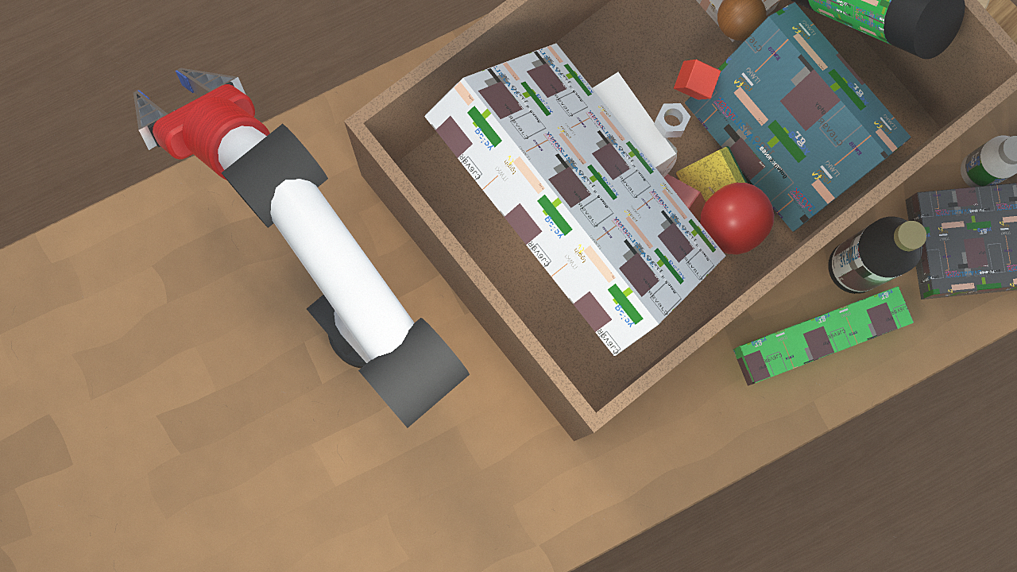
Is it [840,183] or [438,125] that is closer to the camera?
[438,125]

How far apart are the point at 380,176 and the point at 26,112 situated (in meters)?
1.050

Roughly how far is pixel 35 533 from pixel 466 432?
1.628 ft

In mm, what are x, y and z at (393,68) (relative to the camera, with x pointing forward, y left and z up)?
(1488, 138, 262)

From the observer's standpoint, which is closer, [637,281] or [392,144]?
[637,281]

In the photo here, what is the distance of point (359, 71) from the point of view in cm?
211.8

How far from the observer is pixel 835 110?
1332 mm

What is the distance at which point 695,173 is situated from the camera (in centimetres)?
142.0

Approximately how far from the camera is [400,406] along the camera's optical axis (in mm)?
1000

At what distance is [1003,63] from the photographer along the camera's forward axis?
1.302 m

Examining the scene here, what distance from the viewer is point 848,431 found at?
204.9 cm

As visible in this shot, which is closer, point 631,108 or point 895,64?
point 631,108

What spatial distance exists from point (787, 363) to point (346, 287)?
598mm

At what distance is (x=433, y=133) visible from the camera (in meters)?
1.465

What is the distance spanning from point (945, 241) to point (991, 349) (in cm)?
73.0

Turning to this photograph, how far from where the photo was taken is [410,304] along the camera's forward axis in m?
1.443

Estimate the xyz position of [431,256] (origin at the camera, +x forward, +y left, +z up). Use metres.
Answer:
(1.401, 0.088, 0.034)
